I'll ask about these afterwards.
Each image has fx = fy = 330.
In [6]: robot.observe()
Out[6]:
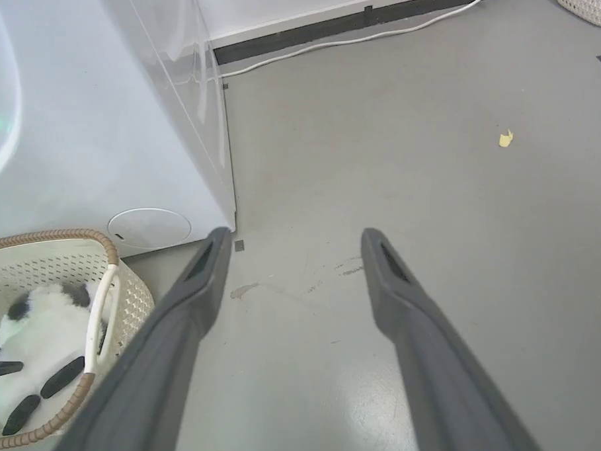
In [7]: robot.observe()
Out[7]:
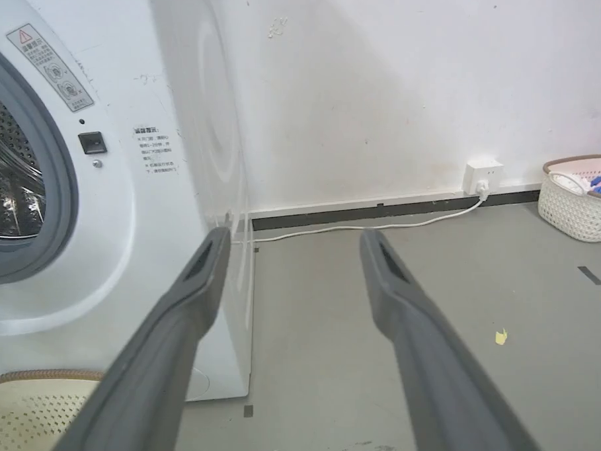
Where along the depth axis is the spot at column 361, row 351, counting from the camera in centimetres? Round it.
Approximately 65 cm.
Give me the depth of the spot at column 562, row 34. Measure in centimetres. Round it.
79 cm, roughly.
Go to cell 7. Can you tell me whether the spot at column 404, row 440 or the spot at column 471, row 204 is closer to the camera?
I'd say the spot at column 404, row 440.
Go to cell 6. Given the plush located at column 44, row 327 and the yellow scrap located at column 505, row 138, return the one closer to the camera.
The plush, I think.
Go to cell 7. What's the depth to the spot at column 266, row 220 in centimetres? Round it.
Maybe 99 cm.
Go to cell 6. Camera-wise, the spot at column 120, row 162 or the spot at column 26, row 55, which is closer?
The spot at column 26, row 55, I think.
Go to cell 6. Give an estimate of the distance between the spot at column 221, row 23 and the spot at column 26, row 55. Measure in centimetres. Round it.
My estimate is 62 cm.
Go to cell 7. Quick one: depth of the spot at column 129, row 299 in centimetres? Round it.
40 cm or so.
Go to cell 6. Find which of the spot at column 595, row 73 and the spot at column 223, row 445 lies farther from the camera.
The spot at column 595, row 73, by depth.
